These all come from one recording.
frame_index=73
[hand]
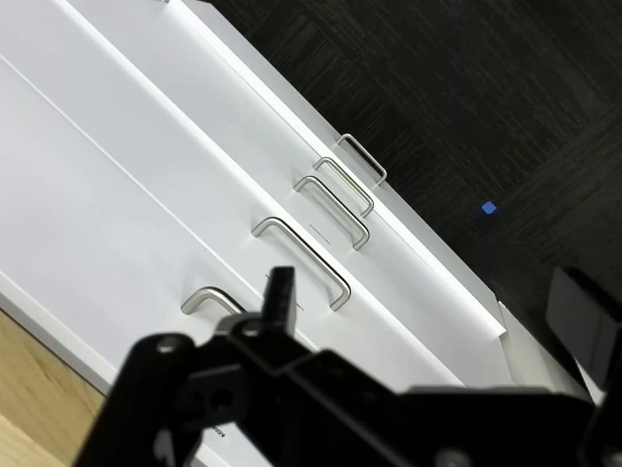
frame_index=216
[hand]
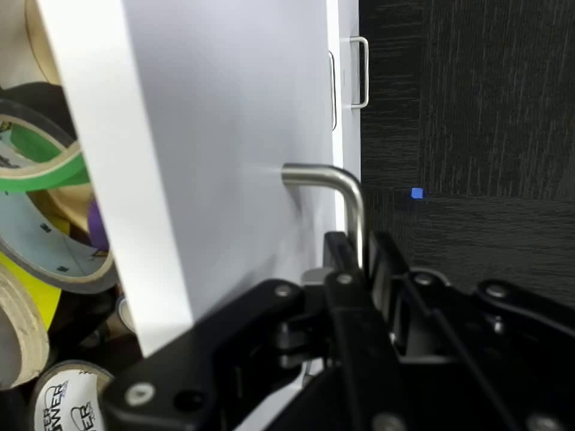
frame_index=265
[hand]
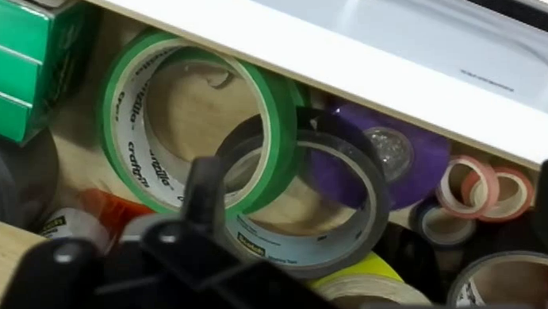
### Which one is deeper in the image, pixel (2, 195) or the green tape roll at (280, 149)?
pixel (2, 195)

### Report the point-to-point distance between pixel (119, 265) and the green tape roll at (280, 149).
15.3 centimeters

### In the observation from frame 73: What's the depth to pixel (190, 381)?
10.5 centimeters

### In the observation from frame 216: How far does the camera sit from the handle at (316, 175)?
15.5 centimeters

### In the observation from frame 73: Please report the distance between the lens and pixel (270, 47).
99.9 centimeters

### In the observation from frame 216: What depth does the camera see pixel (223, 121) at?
12.0 centimeters

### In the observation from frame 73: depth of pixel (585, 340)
13.4 centimeters

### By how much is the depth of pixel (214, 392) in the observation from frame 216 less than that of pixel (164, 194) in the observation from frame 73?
30.1 centimeters

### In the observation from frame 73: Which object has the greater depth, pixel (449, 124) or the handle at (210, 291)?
pixel (449, 124)

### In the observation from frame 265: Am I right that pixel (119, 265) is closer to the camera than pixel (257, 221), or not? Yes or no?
yes

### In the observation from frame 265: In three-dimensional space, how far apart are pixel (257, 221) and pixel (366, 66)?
17.5 centimeters

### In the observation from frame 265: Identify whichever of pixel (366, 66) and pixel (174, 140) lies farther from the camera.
pixel (174, 140)

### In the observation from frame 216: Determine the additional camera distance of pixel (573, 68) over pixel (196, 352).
67.1 centimeters

